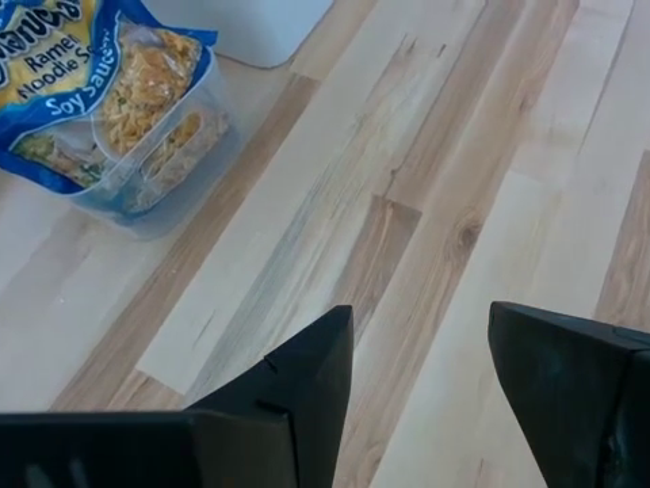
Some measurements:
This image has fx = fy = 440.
Give the distance from the end effector fingertips to the blue-trimmed crinkly plastic noodle packet at pixel 72,76.
[A] 24.9 cm [B] 15.1 cm

A

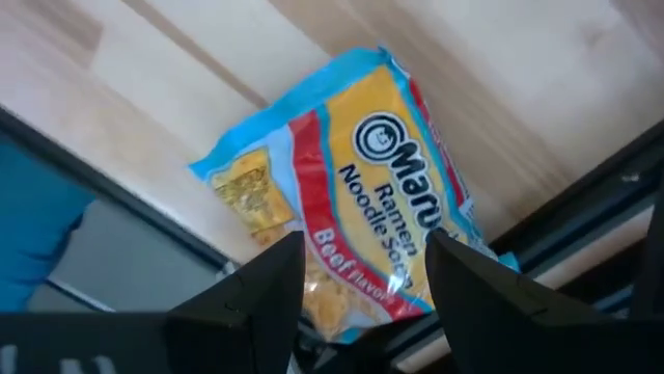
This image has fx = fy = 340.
Give the distance from the end effector fingertips to the blue-trimmed crinkly plastic noodle packet at pixel 330,167.
[A] 4.9 cm [B] 10.5 cm

A

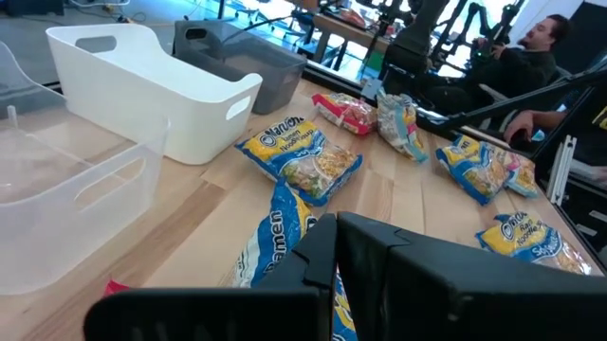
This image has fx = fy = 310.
Give the distance from the end effector fingertips to the blue-trimmed Maruchan packet at pixel 289,150.
[A] 26.1 cm [B] 44.3 cm [C] 15.4 cm

A

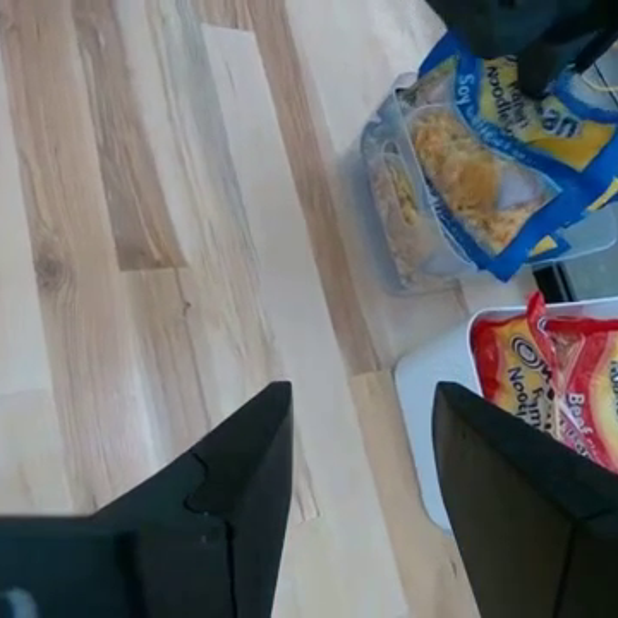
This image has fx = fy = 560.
Give the distance from the end effector fingertips to the Maruchan packet at pixel 608,351.
[A] 15.9 cm [B] 30.6 cm

B

